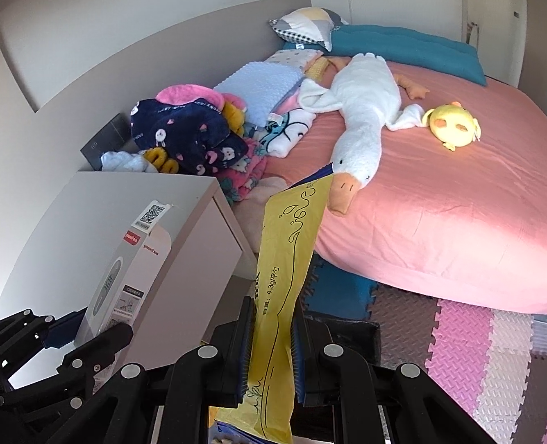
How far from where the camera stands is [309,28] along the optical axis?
123.2 cm

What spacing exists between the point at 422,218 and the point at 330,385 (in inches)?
26.23

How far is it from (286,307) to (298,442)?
905 mm

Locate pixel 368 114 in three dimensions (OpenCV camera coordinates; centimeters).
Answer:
(29.4, -33.9, 69.7)

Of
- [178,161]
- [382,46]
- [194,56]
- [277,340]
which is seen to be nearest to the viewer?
[277,340]

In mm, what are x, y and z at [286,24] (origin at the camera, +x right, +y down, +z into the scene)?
(85, -1266, 1237)

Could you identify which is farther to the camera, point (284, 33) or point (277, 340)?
point (284, 33)

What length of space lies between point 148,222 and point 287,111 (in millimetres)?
773

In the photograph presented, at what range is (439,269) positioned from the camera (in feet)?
2.223

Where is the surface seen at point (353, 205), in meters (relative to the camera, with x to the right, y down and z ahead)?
(0.220, -0.048, 0.667)

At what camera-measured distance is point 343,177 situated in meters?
0.611

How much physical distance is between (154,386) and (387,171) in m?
0.728

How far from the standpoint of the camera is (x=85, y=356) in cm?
9.7

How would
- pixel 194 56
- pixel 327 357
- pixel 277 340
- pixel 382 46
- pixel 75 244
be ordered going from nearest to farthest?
pixel 327 357, pixel 277 340, pixel 75 244, pixel 194 56, pixel 382 46

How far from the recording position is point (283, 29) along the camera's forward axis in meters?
1.251

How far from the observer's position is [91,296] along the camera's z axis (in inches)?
10.22

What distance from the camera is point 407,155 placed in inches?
27.21

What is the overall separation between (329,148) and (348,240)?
0.293 m

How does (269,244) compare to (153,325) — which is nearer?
(269,244)

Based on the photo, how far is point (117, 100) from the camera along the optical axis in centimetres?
58.0

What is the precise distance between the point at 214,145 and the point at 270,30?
1.245m

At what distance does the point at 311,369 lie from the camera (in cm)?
7.0

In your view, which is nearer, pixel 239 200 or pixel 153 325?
pixel 153 325
